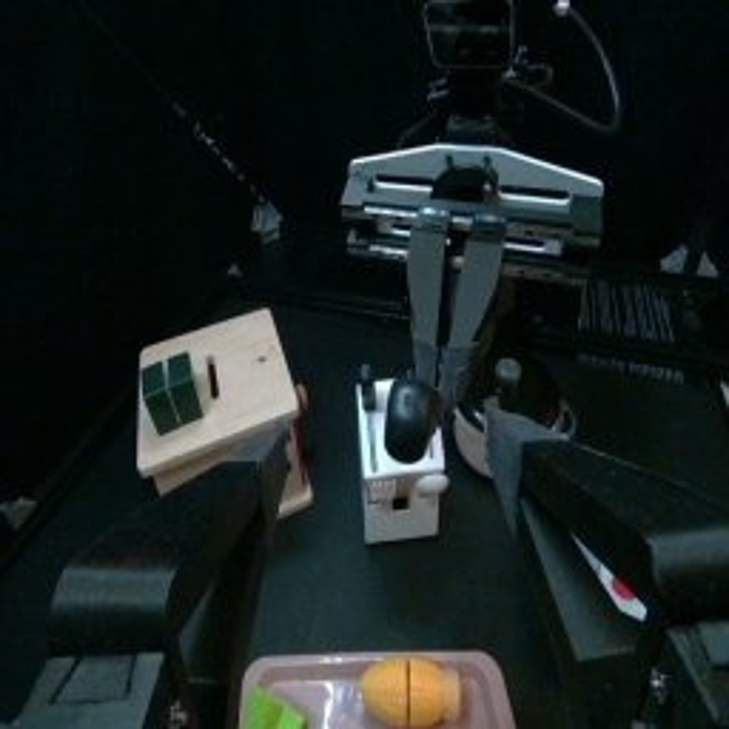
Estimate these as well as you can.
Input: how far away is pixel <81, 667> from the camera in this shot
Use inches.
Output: About 2.7 inches from the camera.
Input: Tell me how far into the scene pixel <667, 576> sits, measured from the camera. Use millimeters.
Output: Approximately 72 millimeters.
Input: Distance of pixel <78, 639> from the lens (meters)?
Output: It's about 0.069 meters away.
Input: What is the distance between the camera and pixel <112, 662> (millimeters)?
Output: About 69 millimeters from the camera.
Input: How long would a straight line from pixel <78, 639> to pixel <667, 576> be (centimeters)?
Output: Just about 9.4 centimeters.
